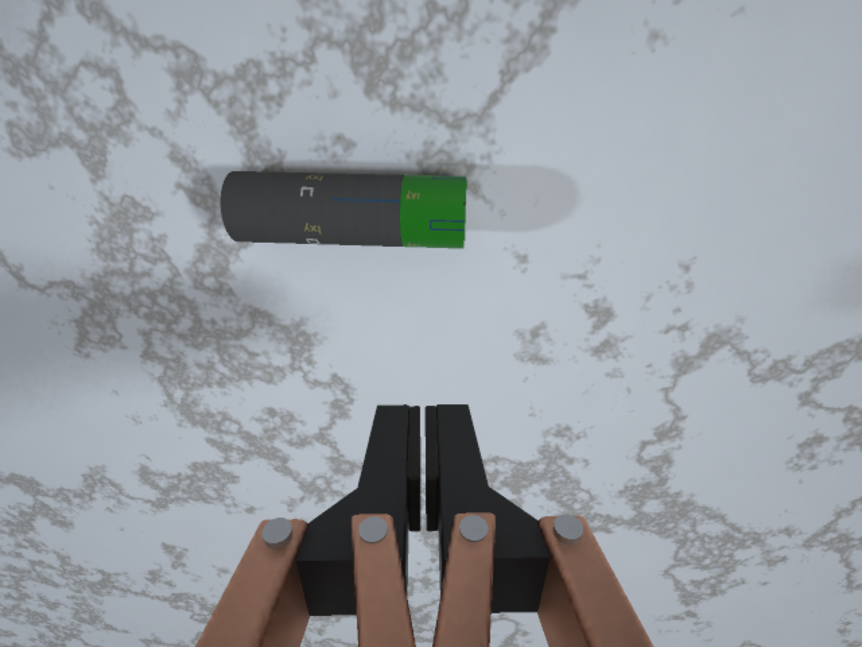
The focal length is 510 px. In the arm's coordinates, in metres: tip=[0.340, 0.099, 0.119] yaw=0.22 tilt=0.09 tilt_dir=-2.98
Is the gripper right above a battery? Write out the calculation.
Battery: at (345, 209)
Where the gripper would land: (441, 277)
Offset right in the picture ~ -0.026 m
Offset up in the picture ~ 0.030 m
Picture right, in the arm's axes = (cos(yaw), sin(yaw)) = (cos(0.22), sin(0.22)) = (0.976, 0.218)
Picture up, in the arm's axes = (-sin(yaw), cos(yaw)) = (-0.218, 0.976)
Move = offset right * picture right + offset up * picture up = -0.026 * (0.976, 0.218) + 0.030 * (-0.218, 0.976) = (-0.032, 0.024) m
Target = tip + move = (0.340, 0.099) + (-0.032, 0.024) = (0.308, 0.123) m
Distance to move = sqrt((-0.032)**2 + 0.024**2) = 0.040 m
Lined up (within 0.02 m)? 0.040 >= 0.02, so no
